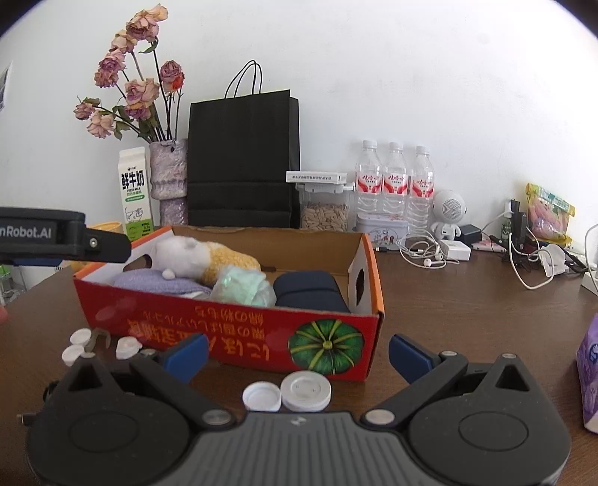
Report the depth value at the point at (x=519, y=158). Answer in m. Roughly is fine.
0.52m, roughly.
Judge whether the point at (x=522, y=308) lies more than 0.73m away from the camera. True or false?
False
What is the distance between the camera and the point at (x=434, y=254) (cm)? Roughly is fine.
50cm from the camera.
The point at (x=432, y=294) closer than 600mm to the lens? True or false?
True
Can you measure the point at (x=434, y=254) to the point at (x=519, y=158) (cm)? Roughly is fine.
Best guess: 42cm.
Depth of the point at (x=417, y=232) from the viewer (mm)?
Approximately 608mm.
